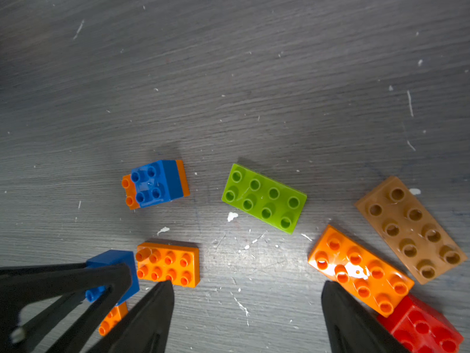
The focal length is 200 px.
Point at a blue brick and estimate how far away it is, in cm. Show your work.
Location: (154, 178)
Opposite edges: (135, 187), (179, 177)
Span in the image = √((179 − 135)² + (187 − 177)²) = 45 px
Actual span ≈ 3.6 cm
Depth = focal length × actual span ÷ span in the image = 200 × 3.6 ÷ 45 = 16.0 cm
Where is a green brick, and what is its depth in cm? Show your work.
Location: (268, 200)
Opposite edges: (227, 182), (299, 215)
Span in the image = √((299 − 227)² + (215 − 182)²) = 79 px
Actual span ≈ 6.2 cm
Depth = focal length × actual span ÷ span in the image = 200 × 6.2 ÷ 79 = 15.7 cm
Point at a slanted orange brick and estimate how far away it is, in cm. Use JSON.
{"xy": [366, 276], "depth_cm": 14.0}
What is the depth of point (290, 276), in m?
0.16
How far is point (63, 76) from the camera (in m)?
0.22
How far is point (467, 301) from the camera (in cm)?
13.2
